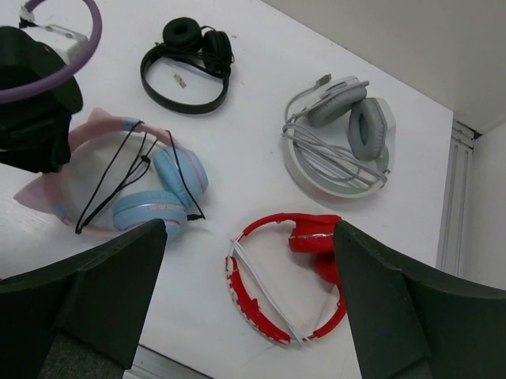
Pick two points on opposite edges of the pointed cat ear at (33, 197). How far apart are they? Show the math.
Actual size ≈ 3.3 cm
Endpoints: (18, 202), (44, 195)
Size in pixels = √((44 − 18)² + (202 − 195)²) = 27 px
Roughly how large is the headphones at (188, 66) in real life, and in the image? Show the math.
Actual size ≈ 14.3 cm
Endpoints: (147, 52), (228, 80)
Size in pixels = √((228 − 147)² + (80 − 52)²) = 86 px
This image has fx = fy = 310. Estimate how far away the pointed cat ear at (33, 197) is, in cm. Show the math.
Distance = focal length × actual size ÷ size in pixels = 310 × 3.3 ÷ 27 = 37.9 cm
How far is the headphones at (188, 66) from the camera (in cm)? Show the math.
Distance = focal length × actual size ÷ size in pixels = 310 × 14.3 ÷ 86 = 51.5 cm
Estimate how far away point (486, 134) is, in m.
0.735
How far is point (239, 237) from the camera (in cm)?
43.4
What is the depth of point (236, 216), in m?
0.474
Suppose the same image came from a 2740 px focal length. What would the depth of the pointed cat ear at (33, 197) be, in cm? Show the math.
Distance = focal length × actual size ÷ size in pixels = 2740 × 3.3 ÷ 27 = 334.9 cm
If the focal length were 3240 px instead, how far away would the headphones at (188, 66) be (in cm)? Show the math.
Distance = focal length × actual size ÷ size in pixels = 3240 × 14.3 ÷ 86 = 538.7 cm
